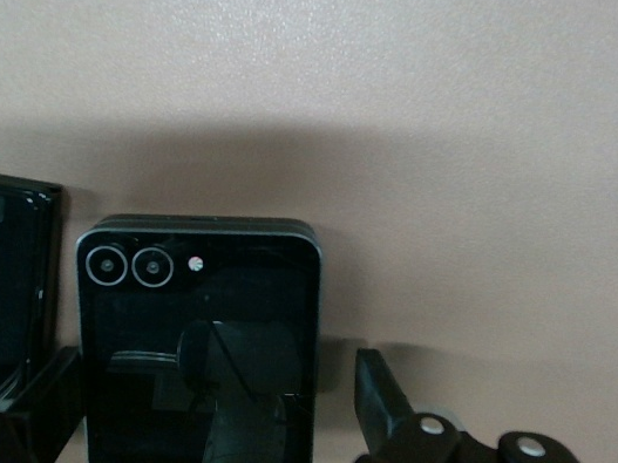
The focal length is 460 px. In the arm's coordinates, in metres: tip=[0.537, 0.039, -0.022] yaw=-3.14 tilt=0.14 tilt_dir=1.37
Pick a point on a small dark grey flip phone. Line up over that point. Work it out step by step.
Small dark grey flip phone: at (201, 346)
Spot straight below the gripper: (222, 358)
Gap right in the image ≈ -0.002 m
Gap up in the image ≈ 0.024 m
Image right, in the arm's axes = (cos(yaw), sin(yaw)) = (cos(-3.14), sin(-3.14)) = (-1.000, -0.002)
Image up, in the arm's axes = (-sin(yaw), cos(yaw)) = (0.002, -1.000)
Move = gap right × image right + gap up × image up = -0.002 × (-1.000, -0.002) + 0.024 × (0.002, -1.000) = (0.002, -0.024) m
Target = tip + move = (0.537, 0.039) + (0.002, -0.024) = (0.539, 0.015) m
Length of the move = √(0.002² + (-0.024)²) = 0.024 m
Already lined up (within 0.02 m)? 0.024 ≥ 0.02, so no
